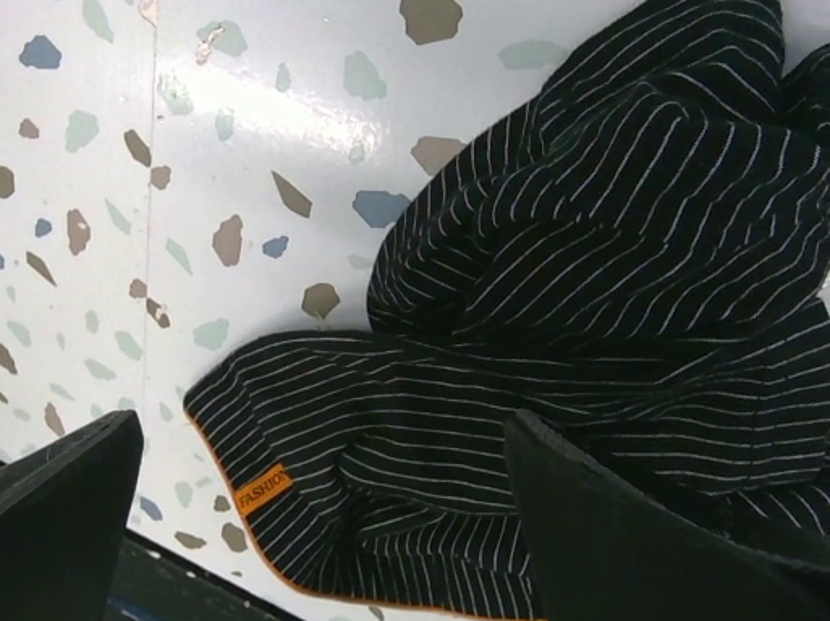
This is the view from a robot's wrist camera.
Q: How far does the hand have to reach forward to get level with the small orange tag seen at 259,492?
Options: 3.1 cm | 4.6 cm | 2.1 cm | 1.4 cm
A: 3.1 cm
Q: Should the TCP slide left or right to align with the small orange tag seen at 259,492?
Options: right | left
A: left
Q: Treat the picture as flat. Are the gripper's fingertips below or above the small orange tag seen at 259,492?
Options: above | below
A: above
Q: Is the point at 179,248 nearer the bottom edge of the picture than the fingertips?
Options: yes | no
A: no
